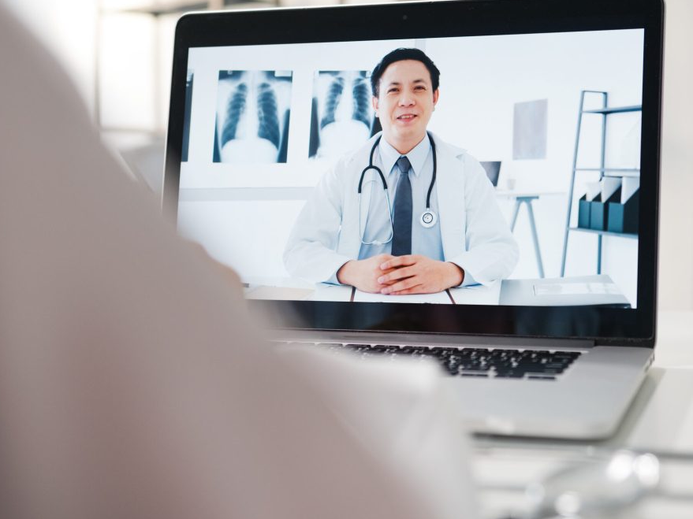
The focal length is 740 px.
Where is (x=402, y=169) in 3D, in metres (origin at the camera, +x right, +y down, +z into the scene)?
(0.05, -0.08, 0.65)

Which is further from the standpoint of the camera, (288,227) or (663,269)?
(663,269)

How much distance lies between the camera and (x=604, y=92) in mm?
599

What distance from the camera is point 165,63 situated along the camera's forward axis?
277 centimetres

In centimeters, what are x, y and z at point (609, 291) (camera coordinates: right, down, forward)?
(21, 3, 58)

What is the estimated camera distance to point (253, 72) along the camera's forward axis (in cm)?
70

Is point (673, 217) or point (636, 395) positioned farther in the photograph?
point (673, 217)

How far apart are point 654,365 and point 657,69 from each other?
9.3 inches

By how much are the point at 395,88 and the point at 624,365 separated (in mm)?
317

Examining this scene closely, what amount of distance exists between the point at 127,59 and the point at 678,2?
194cm

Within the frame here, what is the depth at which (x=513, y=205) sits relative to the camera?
0.61 metres

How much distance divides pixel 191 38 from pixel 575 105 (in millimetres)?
365

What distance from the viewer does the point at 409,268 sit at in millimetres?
629

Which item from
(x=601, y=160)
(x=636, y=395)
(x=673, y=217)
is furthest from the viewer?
(x=673, y=217)

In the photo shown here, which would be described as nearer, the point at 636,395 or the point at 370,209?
the point at 636,395

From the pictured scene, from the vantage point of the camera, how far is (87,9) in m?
2.74

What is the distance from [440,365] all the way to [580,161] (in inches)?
9.3

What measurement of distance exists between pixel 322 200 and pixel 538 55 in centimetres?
22

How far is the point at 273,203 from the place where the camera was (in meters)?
0.68

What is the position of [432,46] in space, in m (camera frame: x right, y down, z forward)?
(0.08, -0.19, 0.65)

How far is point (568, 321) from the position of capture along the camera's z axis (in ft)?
1.91

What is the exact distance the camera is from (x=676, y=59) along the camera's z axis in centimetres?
240

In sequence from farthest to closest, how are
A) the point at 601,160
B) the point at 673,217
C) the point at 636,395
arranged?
1. the point at 673,217
2. the point at 601,160
3. the point at 636,395
